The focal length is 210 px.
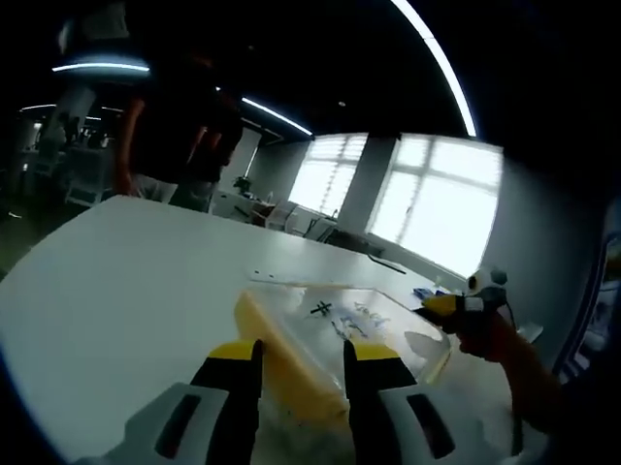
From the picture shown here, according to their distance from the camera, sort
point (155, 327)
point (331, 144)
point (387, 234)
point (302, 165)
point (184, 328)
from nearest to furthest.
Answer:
point (155, 327) → point (184, 328) → point (387, 234) → point (331, 144) → point (302, 165)

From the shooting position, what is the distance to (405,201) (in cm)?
265.6

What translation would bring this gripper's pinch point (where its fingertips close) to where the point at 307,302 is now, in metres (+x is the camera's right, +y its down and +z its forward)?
(0.002, -0.002, 0.043)

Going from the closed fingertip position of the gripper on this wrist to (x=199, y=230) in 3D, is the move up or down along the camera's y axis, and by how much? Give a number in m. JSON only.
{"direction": "up", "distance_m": 0.099}

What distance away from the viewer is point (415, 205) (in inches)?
98.79

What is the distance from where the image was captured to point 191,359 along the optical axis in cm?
16.0

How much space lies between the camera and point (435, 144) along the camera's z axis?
2305 mm

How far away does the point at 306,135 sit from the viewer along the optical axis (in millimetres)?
4780

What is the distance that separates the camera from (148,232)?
401 mm

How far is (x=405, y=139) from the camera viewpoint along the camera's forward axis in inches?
107.71

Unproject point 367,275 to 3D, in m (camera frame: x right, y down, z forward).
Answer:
(0.261, 0.133, 0.866)

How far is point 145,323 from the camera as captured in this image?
16.8 centimetres

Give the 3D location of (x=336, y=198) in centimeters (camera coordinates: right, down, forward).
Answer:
(54.2, -89.0, 377.9)

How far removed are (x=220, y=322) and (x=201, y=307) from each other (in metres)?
0.038

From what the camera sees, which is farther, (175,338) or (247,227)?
(247,227)

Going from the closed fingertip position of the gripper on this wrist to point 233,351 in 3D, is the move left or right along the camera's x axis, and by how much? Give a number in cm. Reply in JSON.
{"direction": "left", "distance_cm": 3.4}

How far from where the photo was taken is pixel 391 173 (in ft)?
9.479

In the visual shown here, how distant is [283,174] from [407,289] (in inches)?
207.05

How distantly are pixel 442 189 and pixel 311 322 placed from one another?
283.5 centimetres

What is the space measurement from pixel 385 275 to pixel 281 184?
4966 mm

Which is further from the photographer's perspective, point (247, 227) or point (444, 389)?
point (247, 227)

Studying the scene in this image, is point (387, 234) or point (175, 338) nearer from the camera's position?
point (175, 338)

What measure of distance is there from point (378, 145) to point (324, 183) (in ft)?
4.625

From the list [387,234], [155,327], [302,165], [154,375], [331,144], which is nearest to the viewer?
[154,375]

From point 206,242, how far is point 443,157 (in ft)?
9.890

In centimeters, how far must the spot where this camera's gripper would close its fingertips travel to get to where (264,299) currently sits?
4.2

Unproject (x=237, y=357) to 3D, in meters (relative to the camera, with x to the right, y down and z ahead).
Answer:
(-0.034, 0.054, 0.083)
